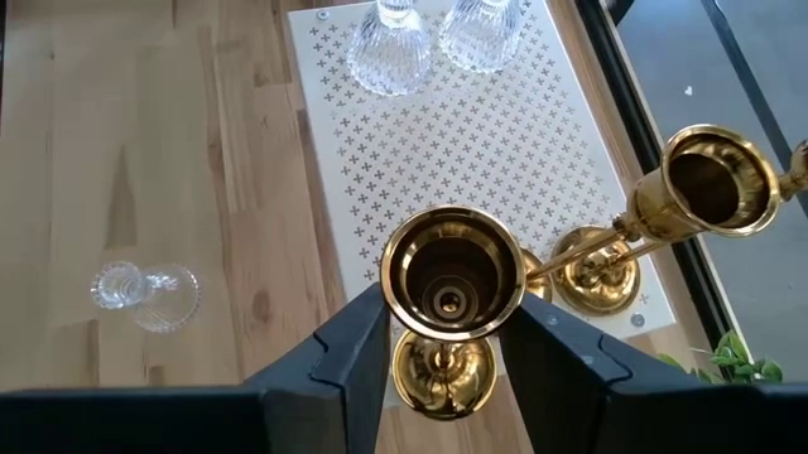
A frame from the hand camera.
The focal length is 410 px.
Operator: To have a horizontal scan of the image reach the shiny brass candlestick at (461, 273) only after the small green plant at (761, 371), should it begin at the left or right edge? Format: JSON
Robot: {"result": "right"}
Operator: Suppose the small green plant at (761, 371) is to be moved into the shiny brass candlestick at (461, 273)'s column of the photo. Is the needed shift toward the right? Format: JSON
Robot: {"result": "no"}
